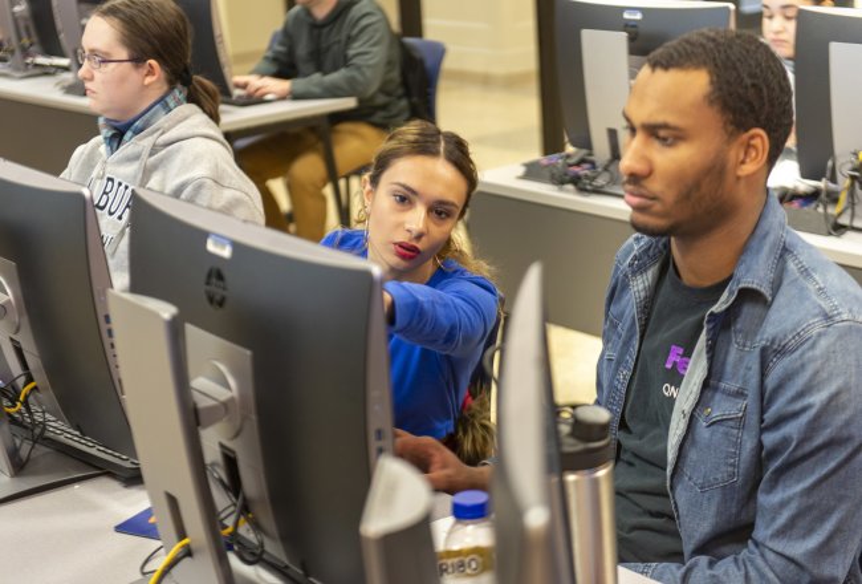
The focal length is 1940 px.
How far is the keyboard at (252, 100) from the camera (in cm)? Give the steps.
Endpoints: (222, 97), (272, 102)
True size ≈ 15.3 cm
Size in the image = sqrt((272 - 222)^2 + (102 - 97)^2) = 50 px
Depth = focal length * true size / size in the image = 1940 * 15.3 / 50 = 593.6 cm
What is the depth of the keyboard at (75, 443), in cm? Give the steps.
Endpoints: (19, 414), (140, 479)
True size ≈ 20.0 cm
Size in the image = sqrt((140 - 19)^2 + (479 - 414)^2) = 137 px
Depth = focal length * true size / size in the image = 1940 * 20.0 / 137 = 283.2 cm
